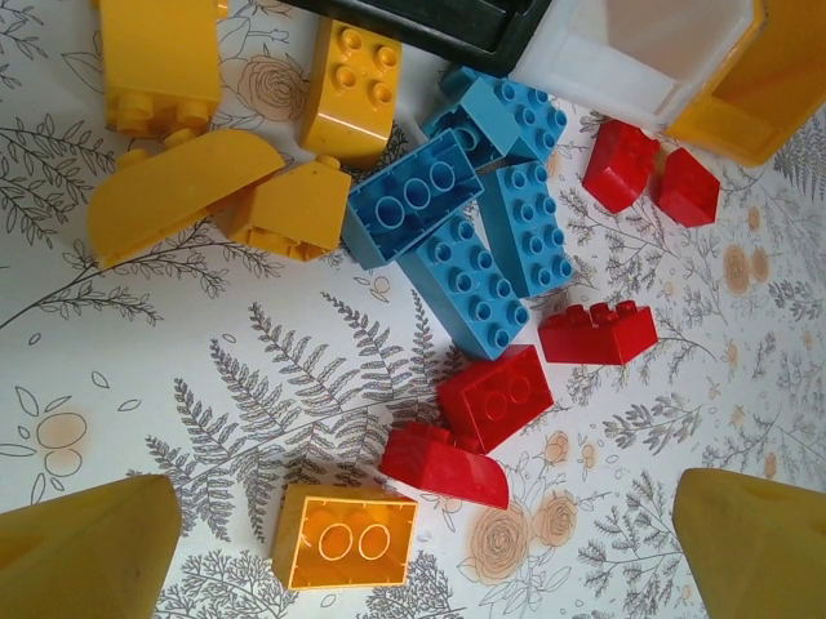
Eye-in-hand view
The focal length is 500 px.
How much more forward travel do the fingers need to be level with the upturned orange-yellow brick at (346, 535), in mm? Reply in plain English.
The forward distance from the fingertips along the tool axis to the upturned orange-yellow brick at (346, 535) is 60 mm.
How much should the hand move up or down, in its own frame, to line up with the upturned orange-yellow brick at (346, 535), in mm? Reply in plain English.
The TCP, moving up or down in the end effector's frame to center on the upturned orange-yellow brick at (346, 535), needs to go 84 mm down.
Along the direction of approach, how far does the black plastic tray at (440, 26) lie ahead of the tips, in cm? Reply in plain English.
For the fingertips to be even with the black plastic tray at (440, 26), the arm must advance 16 cm.
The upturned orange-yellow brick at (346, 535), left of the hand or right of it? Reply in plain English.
In the photo, the upturned orange-yellow brick at (346, 535) is found to the left of the gripper.
